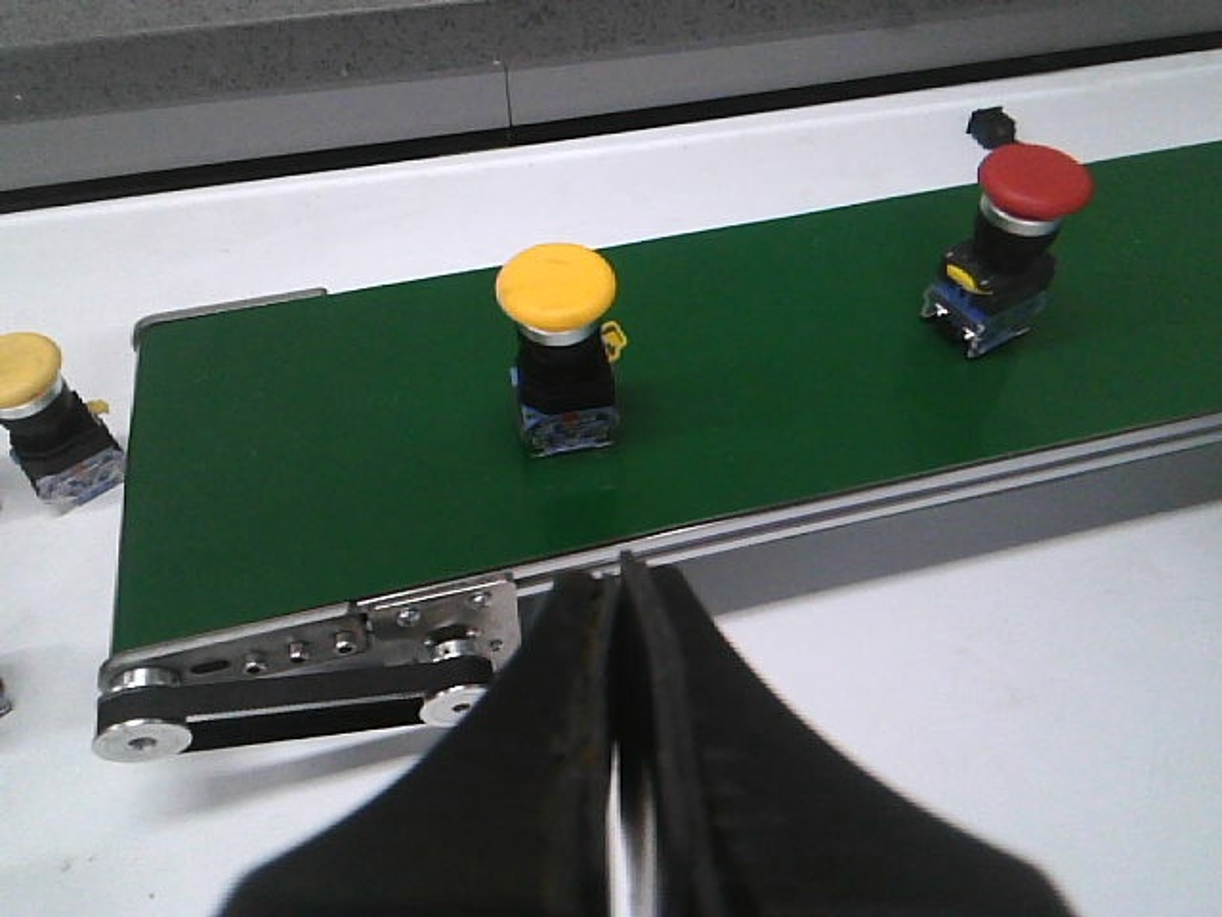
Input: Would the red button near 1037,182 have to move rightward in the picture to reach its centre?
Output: No
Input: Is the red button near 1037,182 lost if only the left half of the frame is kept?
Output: Yes
